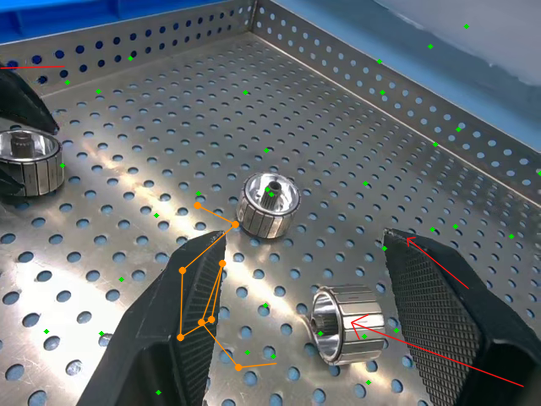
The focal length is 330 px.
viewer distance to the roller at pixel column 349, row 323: 6 in.
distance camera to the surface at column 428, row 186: 13 in.
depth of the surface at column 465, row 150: 14 in.
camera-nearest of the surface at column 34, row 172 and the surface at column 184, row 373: The surface at column 184, row 373.
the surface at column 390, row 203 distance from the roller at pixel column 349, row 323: 6 in.
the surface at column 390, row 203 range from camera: 11 in.
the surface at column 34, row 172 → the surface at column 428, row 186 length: 12 in.
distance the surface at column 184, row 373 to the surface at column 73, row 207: 7 in.
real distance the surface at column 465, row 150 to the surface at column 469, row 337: 14 in.
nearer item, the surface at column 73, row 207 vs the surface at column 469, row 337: The surface at column 469, row 337.
